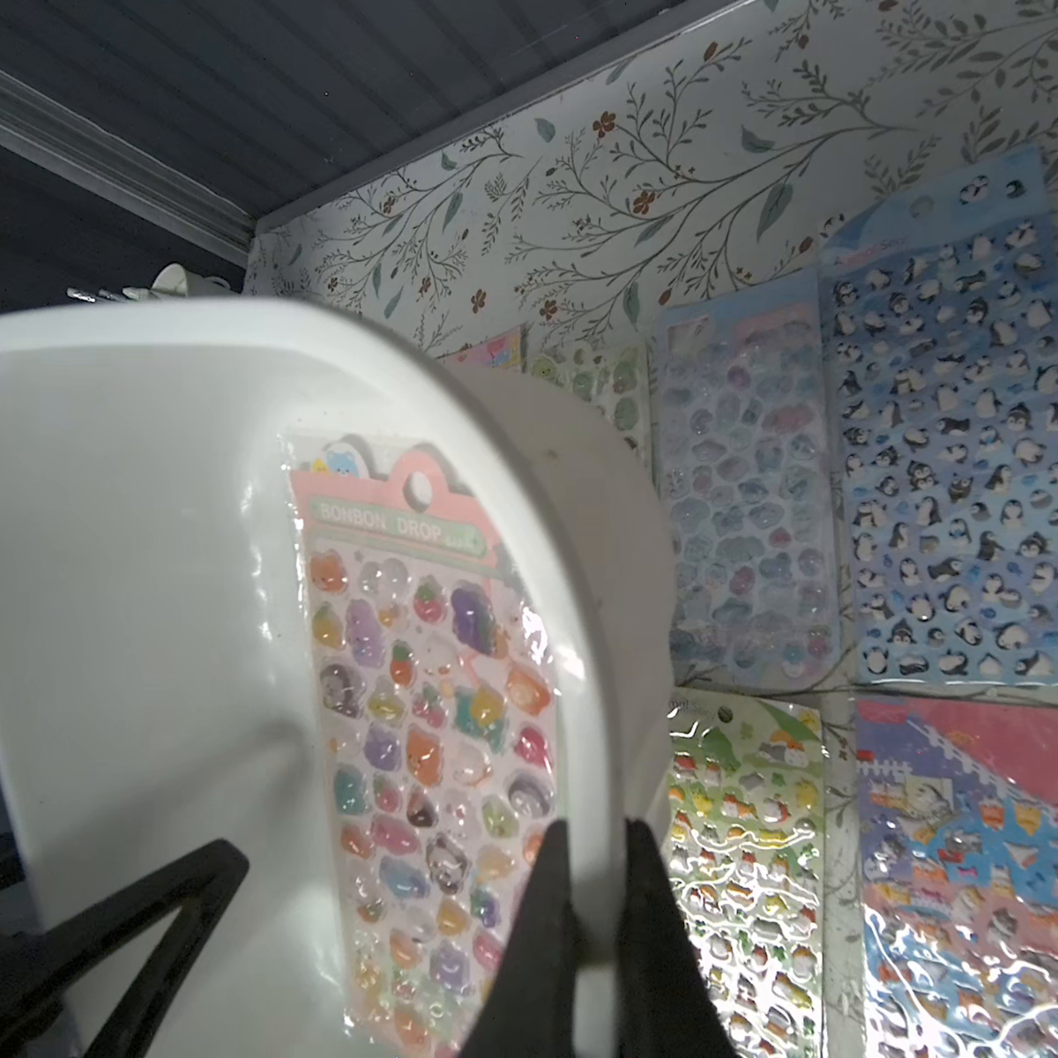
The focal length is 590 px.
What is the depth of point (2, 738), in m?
0.13
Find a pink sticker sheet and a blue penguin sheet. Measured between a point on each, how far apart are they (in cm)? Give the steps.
Pink sticker sheet: at (1006, 872), depth ~ 23.3 cm
Blue penguin sheet: at (982, 575), depth ~ 25.3 cm
Difference across the image ~ 10.8 cm
Depth difference = 25.3 - 23.3 = 2.0 cm
Straight-line distance = sqrt(difference across the image**2 + depth difference**2) = sqrt(10.8**2 + 2.0**2) = 11.0 cm
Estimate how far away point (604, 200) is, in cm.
40.3
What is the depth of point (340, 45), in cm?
47.1
